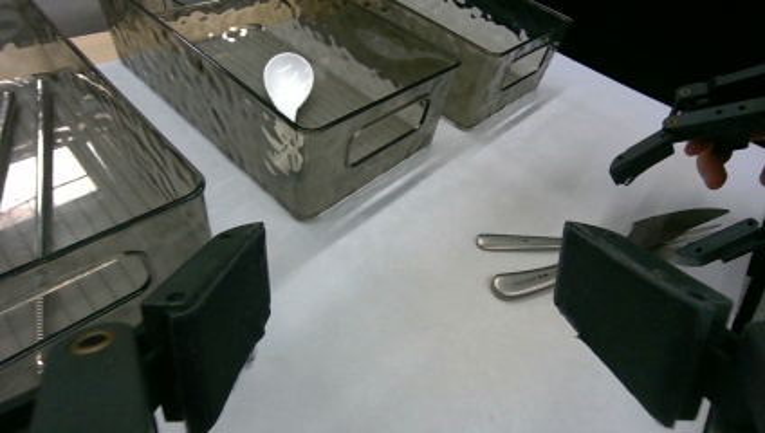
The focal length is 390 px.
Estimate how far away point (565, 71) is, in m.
0.494
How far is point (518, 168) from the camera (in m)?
0.344
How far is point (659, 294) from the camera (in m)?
0.069
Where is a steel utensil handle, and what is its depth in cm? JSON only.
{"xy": [493, 242], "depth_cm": 27.7}
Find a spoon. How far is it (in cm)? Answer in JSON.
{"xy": [287, 71], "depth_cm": 34.4}
